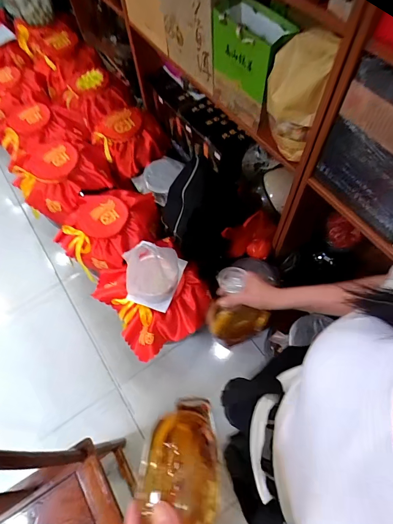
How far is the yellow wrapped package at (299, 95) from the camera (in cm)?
82.5
